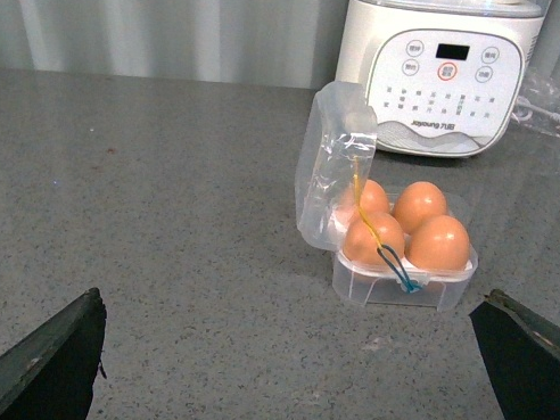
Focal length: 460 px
- depth at the spot at pixel (175, 351): 28 cm
- the spot at pixel (17, 281) z distance from camera: 32 cm
- the spot at pixel (384, 97) z distance from camera: 50 cm
- the spot at pixel (178, 335) observed depth: 30 cm
- the spot at pixel (149, 43) depth estimate: 75 cm
- depth at the spot at pixel (367, 43): 50 cm
